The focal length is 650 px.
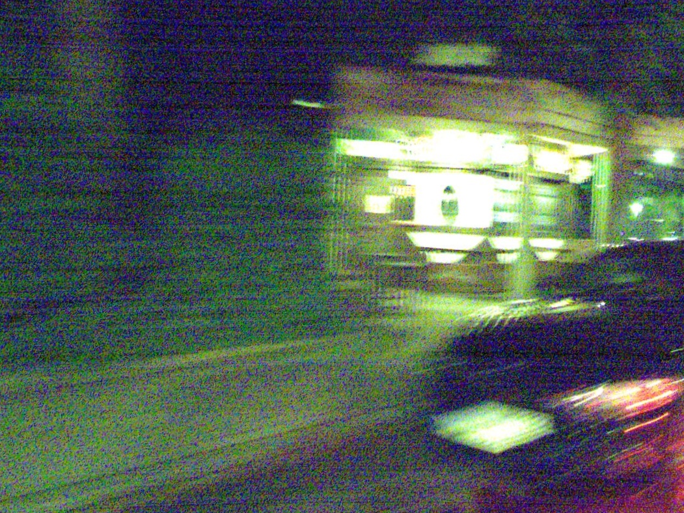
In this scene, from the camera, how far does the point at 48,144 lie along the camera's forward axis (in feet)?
20.8

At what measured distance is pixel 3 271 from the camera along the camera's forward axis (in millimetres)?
5698

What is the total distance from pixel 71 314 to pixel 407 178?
7.62 m

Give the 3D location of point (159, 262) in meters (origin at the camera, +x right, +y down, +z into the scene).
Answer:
(-1.66, 0.04, 6.04)

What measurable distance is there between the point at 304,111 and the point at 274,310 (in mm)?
4832

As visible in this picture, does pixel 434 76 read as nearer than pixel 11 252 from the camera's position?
No

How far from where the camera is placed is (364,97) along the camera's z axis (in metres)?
9.15

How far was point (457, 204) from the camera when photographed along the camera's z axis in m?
11.6

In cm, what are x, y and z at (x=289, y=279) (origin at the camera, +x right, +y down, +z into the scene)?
(-54, 23, 685)

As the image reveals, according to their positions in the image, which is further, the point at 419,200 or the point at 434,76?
the point at 419,200

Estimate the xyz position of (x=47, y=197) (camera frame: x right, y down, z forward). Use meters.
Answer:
(-2.43, -0.48, 5.53)

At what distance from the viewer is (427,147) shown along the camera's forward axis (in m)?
11.8

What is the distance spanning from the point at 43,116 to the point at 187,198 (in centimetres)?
143

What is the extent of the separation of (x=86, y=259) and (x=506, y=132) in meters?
8.37

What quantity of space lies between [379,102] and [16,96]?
5108 mm

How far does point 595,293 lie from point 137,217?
15.1 ft

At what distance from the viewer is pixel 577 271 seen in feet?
16.5

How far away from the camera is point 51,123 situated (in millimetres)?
5398

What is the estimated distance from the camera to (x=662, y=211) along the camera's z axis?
18.3 m

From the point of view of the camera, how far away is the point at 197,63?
34.0 ft

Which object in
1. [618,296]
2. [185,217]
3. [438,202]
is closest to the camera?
[618,296]

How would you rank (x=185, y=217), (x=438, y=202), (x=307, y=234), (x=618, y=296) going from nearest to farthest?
(x=618, y=296) < (x=185, y=217) < (x=307, y=234) < (x=438, y=202)

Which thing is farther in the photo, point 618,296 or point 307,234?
point 307,234
